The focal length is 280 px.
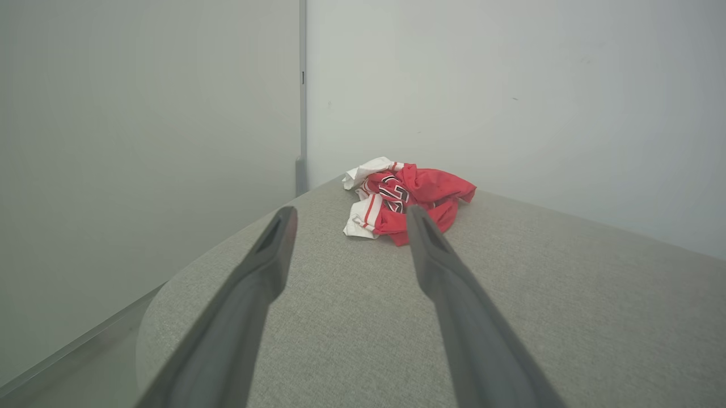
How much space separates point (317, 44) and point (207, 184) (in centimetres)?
51.4

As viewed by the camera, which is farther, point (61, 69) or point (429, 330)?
point (61, 69)

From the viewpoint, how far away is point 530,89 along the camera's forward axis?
600 mm

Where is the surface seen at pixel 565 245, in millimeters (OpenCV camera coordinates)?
(280, 68, 367)

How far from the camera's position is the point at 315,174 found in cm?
103.2

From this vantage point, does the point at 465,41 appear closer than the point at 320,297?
No

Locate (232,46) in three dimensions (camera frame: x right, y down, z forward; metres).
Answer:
(-0.296, -0.349, 0.645)

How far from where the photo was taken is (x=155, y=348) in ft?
0.815

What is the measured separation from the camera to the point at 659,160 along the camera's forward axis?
20.65 inches

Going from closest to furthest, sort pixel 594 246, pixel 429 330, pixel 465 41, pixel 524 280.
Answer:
pixel 429 330 < pixel 524 280 < pixel 594 246 < pixel 465 41

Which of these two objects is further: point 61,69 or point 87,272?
point 87,272

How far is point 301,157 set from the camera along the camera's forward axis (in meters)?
0.987

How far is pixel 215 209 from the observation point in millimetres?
748

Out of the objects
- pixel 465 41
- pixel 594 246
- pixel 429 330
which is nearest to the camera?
pixel 429 330

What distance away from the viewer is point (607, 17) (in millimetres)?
494

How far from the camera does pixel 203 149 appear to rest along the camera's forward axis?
663 mm

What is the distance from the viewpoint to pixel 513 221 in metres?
0.418

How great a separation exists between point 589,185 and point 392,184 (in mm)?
527

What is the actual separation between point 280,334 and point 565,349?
0.253 m

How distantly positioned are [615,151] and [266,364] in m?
0.737

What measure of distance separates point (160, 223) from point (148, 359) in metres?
0.468

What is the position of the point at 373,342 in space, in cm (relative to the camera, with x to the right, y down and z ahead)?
(1.3, 13.1, 24.4)

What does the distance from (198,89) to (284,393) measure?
0.630 meters
